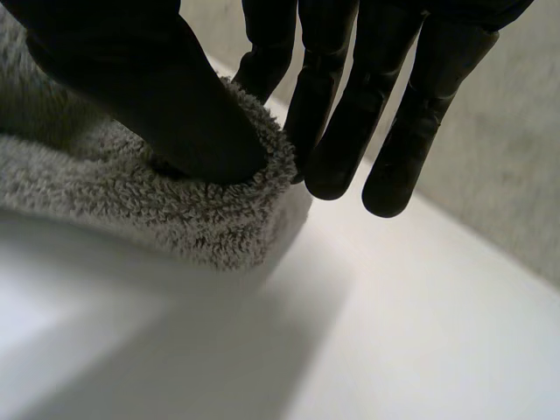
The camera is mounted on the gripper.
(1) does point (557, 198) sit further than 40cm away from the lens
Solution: yes
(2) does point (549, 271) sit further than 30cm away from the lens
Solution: yes
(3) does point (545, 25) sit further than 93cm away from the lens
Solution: no
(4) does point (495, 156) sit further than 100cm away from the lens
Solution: no
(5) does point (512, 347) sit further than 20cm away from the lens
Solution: yes
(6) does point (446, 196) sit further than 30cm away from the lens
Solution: yes
